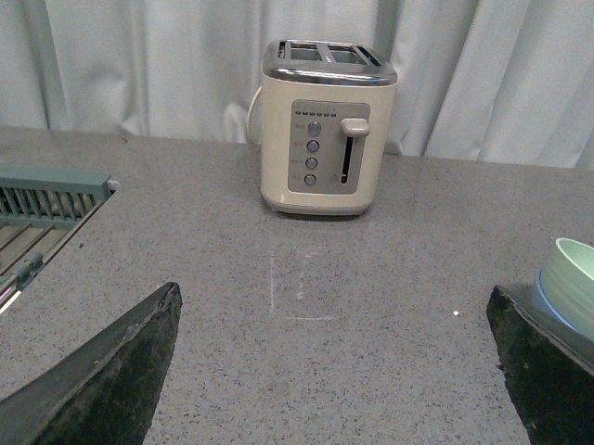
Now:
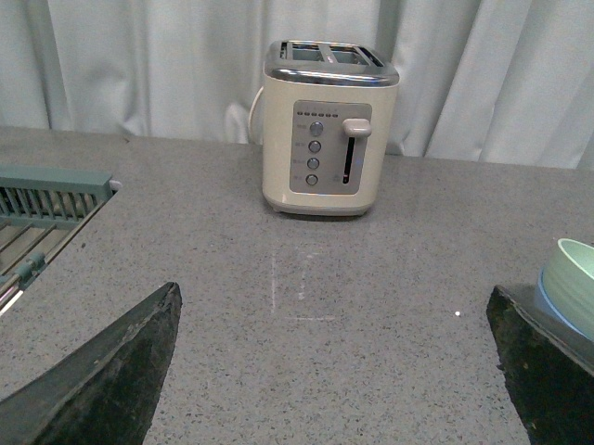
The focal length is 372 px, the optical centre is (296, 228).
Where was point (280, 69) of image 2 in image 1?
[278, 69]
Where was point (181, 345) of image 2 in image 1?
[179, 345]
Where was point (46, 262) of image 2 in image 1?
[44, 263]
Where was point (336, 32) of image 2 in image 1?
[334, 32]
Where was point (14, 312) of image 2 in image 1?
[11, 313]
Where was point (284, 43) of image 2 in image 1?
[282, 42]
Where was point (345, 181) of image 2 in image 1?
[344, 180]
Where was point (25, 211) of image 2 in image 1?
[23, 211]
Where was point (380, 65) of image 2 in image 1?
[379, 64]
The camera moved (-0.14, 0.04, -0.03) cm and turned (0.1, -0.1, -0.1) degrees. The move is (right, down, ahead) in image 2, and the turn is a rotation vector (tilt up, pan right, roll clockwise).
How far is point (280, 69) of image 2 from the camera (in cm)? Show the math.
Same point in image 1: (278, 69)
Lens distortion: small
Without the rotation = (278, 69) rotated by (-0.1, 0.1, 0.1) degrees = (279, 70)
Disparity in x = 279 - 280 = -1 px, too small to triangulate
Estimated depth ≈ 39.2 cm
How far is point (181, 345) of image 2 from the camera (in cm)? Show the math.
Same point in image 1: (179, 345)
Lens distortion: small
Without the rotation = (179, 345) rotated by (-0.1, 0.1, 0.1) degrees = (179, 345)
Disparity in x = 179 - 181 = -2 px, too small to triangulate
Estimated depth ≈ 31.2 cm
